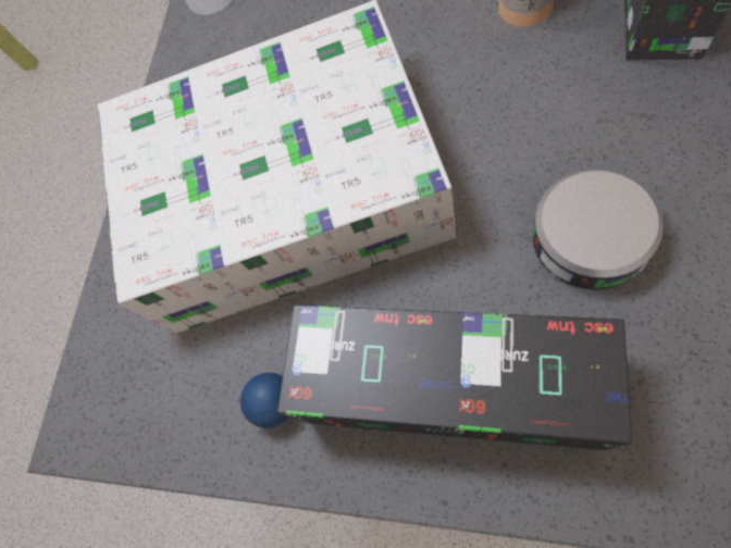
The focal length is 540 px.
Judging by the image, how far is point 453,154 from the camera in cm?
45.9

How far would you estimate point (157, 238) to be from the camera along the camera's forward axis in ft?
1.27

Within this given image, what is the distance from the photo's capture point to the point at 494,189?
0.44m

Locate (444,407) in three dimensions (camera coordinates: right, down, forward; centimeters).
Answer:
(4.6, 7.8, 31.7)

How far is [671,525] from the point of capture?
0.34 metres

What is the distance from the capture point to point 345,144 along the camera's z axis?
0.39 metres

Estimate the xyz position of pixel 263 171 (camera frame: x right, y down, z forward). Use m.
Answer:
(-0.073, -0.074, 0.390)

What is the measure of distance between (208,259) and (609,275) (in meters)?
0.28

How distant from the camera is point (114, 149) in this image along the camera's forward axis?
0.43 meters

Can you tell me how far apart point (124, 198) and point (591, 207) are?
0.34m

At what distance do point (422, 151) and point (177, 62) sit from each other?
331 mm

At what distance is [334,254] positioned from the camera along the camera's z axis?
399mm

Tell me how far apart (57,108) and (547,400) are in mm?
1913

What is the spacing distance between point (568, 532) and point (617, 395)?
10.8cm

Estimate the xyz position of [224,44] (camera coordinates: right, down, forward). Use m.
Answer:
(-0.145, -0.238, 0.558)

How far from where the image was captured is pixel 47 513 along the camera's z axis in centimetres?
127.5

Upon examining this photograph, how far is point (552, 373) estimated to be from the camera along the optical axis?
0.31 metres

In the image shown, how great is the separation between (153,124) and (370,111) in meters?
0.17
